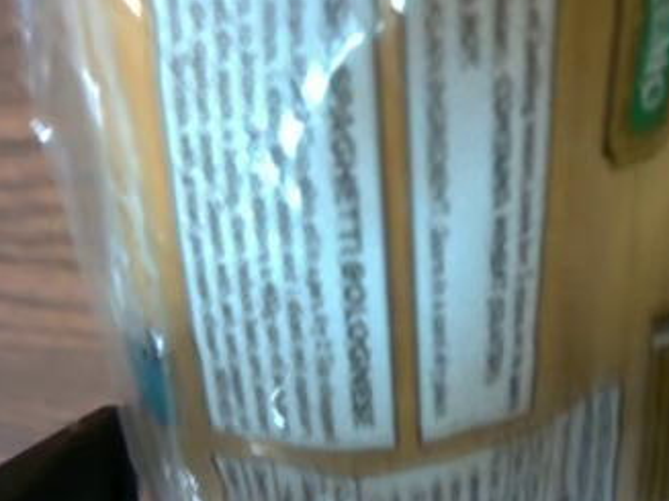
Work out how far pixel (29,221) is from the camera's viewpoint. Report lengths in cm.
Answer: around 14.7cm
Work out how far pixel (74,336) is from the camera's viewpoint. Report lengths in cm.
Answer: around 15.6cm
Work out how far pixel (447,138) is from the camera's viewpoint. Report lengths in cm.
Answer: around 5.4cm
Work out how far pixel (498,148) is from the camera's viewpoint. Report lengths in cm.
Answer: around 5.5cm
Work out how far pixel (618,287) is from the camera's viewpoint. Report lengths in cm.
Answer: around 6.6cm
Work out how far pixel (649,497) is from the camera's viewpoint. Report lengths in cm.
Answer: around 8.0cm
